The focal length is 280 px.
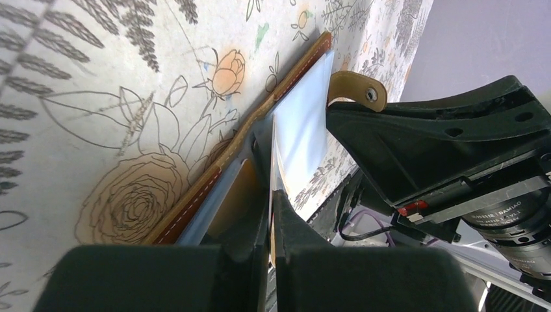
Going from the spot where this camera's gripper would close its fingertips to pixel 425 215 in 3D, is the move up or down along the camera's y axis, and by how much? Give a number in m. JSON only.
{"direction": "down", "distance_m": 0.021}

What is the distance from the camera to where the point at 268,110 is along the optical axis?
0.134 m

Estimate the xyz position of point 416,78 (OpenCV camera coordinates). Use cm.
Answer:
(32.4, -18.5, 64.4)

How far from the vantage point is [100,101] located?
0.223ft

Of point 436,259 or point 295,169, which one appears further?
point 295,169

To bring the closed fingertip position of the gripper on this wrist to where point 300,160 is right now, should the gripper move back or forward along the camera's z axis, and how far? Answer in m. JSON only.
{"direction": "forward", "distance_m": 0.039}

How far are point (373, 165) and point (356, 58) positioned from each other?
0.096 metres

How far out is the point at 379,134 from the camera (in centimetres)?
18.7

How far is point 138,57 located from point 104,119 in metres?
0.018

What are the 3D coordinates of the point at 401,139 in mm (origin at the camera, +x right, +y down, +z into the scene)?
(82, -13, 183)

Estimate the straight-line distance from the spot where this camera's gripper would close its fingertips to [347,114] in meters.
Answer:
0.079

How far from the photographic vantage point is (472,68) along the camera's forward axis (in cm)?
58.5

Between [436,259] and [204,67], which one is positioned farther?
[204,67]

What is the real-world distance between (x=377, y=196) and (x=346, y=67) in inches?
10.80

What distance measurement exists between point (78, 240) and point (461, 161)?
195mm

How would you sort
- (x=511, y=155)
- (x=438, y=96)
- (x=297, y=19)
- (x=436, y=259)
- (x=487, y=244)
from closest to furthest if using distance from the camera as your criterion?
(x=436, y=259) → (x=297, y=19) → (x=511, y=155) → (x=487, y=244) → (x=438, y=96)

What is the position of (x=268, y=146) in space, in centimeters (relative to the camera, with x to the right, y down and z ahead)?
(-0.4, -0.6, 14.0)

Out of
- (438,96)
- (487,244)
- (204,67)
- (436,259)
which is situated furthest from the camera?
(438,96)

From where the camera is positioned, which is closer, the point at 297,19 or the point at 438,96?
the point at 297,19

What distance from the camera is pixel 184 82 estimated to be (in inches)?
3.48

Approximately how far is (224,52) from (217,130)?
3.0 centimetres

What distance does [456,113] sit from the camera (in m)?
0.183

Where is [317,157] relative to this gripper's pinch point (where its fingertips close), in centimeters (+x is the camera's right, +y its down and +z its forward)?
(3.3, -2.0, 6.7)

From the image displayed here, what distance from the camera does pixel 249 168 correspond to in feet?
0.431

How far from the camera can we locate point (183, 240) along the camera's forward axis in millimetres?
106

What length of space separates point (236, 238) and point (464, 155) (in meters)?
0.157

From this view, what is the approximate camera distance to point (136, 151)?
8.2 cm
